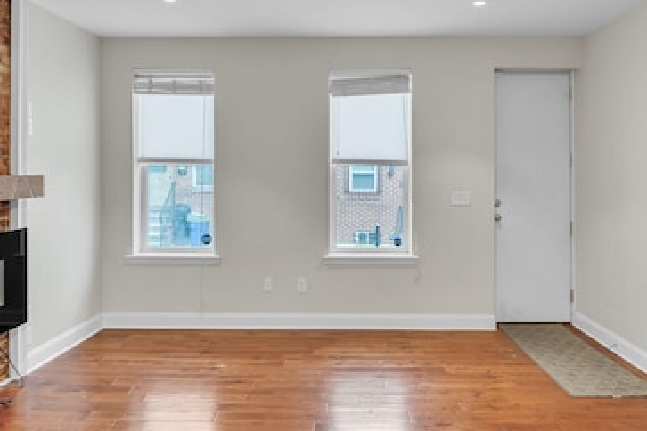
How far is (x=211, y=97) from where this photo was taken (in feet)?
15.5

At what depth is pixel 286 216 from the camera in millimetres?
4727

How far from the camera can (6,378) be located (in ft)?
12.1

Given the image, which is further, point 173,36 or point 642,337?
point 173,36

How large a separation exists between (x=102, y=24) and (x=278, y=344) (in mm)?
2973

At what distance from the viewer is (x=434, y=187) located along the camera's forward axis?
466 centimetres

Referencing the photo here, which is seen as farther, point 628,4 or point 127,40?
point 127,40

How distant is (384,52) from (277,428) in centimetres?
318

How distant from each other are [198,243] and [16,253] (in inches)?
61.2

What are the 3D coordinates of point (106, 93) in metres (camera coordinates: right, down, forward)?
(-1.95, -1.11, 4.71)

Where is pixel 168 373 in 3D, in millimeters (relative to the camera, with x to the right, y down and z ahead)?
(-1073, 1086, 3779)

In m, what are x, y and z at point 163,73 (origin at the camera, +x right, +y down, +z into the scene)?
(-1.45, -1.30, 4.72)

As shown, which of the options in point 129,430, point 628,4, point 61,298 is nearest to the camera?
point 129,430

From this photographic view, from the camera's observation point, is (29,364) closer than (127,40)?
Yes

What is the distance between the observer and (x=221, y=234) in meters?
4.77

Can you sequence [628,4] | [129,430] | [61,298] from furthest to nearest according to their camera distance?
[61,298]
[628,4]
[129,430]

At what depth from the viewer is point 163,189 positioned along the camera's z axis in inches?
190

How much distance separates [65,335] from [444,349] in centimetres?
299

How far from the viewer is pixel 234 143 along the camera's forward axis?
4701 mm

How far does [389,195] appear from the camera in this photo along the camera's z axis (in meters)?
4.76

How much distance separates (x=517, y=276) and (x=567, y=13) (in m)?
2.33

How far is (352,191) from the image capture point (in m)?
4.76

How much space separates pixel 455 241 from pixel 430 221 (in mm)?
285
